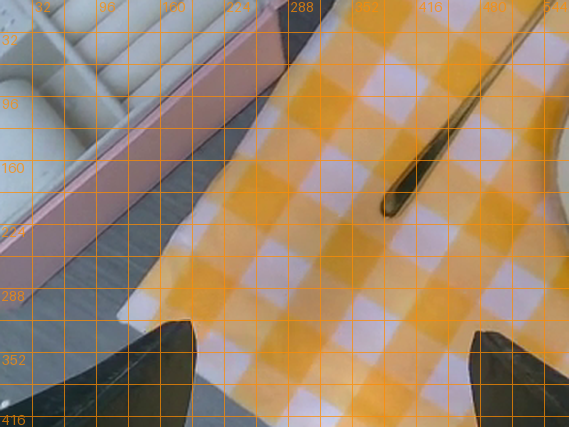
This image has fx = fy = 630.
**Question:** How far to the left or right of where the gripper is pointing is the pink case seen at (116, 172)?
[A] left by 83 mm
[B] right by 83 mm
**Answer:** A

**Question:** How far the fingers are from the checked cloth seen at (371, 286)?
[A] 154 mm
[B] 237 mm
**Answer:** A

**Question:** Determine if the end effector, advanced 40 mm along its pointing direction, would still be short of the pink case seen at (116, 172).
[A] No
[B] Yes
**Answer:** B

